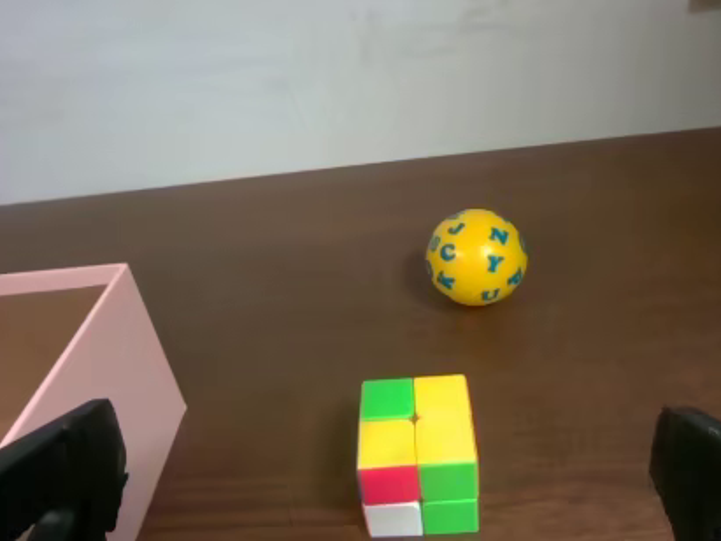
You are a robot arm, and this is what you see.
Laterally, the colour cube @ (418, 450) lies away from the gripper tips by 9mm to the right.
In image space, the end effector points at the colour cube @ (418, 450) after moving down.
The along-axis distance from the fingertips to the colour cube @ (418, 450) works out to 102mm.
